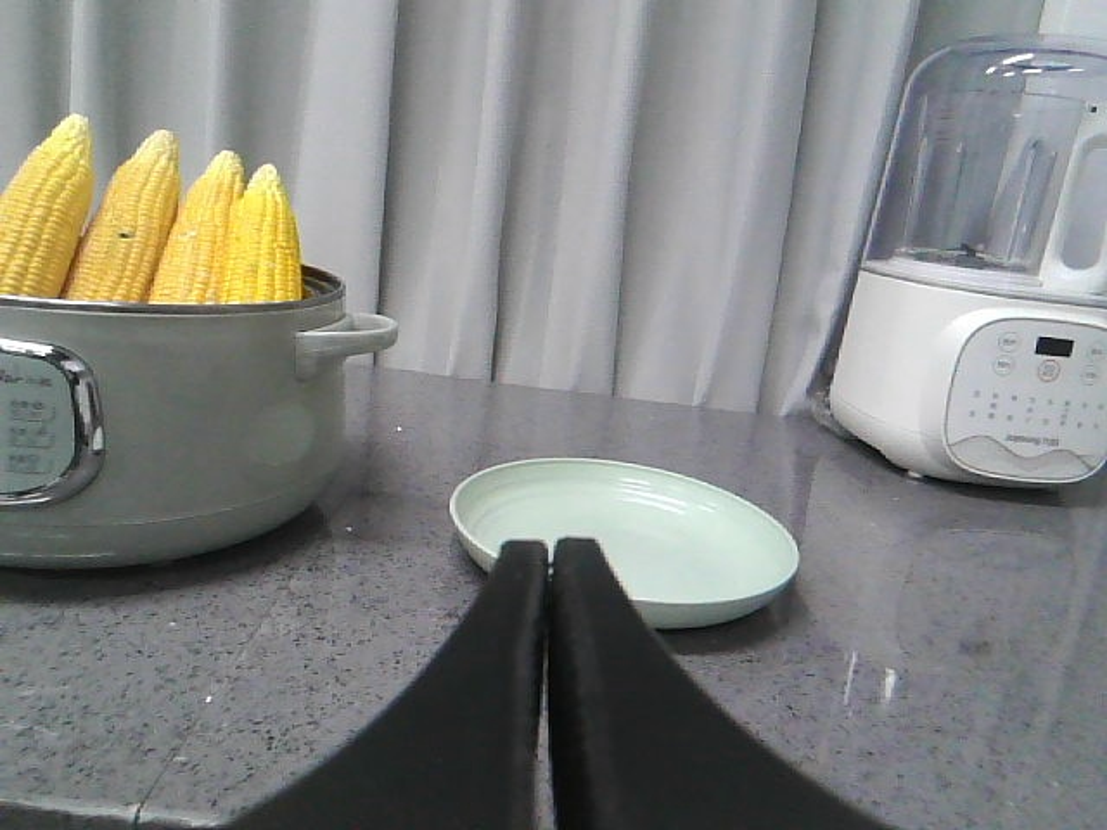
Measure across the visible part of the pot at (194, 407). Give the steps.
Real size ~ 11.9 cm
Endpoints: (184, 307), (209, 549)
Size in pixels = sqrt((209 - 184)**2 + (549 - 307)**2) = 243 px
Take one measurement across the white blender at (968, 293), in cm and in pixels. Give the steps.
Real size ~ 36.1 cm
Endpoints: (968, 42), (968, 479)
Size in pixels = 479 - 42 = 437 px
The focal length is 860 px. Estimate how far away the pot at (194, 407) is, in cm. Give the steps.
Distance from the camera = focal length * real size / size in pixels = 860 * 11.9 / 243 = 42.1 cm
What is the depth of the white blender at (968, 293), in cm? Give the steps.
Distance from the camera = focal length * real size / size in pixels = 860 * 36.1 / 437 = 71.0 cm
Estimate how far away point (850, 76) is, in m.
0.84
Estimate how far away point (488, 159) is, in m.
0.84
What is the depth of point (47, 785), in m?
0.28
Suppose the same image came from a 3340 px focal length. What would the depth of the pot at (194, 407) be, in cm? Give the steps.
Distance from the camera = focal length * real size / size in pixels = 3340 * 11.9 / 243 = 163.6 cm
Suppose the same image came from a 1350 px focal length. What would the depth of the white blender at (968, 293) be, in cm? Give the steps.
Distance from the camera = focal length * real size / size in pixels = 1350 * 36.1 / 437 = 111.5 cm
